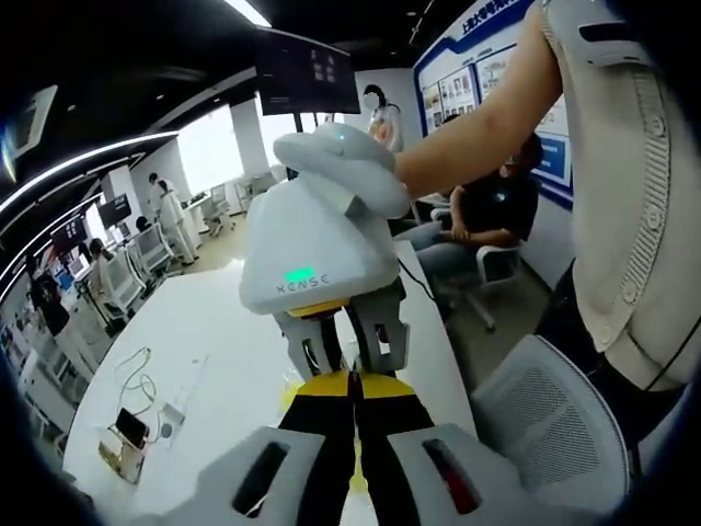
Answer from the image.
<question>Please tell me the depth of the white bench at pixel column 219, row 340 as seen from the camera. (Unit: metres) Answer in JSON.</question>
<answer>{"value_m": 0.517}</answer>
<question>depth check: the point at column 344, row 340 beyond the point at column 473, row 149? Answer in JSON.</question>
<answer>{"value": true}</answer>
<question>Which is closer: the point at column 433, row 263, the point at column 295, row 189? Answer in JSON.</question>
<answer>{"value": "point at column 295, row 189"}</answer>
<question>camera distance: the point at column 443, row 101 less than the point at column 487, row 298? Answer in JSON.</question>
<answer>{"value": false}</answer>
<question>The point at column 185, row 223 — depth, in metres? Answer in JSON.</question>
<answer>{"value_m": 2.899}</answer>
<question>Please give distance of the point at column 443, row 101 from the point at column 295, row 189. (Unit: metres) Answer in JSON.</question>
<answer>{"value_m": 3.623}</answer>
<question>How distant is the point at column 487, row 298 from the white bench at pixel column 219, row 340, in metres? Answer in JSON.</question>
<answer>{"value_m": 1.592}</answer>
